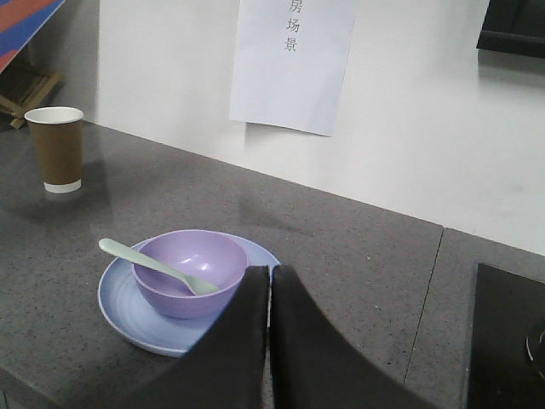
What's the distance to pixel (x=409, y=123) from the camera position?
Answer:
74.6 centimeters
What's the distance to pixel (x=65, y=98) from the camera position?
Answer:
112.0 centimeters
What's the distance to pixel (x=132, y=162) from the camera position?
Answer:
89.6 centimeters
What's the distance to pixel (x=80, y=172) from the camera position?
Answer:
75.6 centimeters
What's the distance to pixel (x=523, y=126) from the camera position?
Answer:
66.8 centimeters
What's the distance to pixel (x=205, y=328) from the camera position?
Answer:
48.0 centimeters
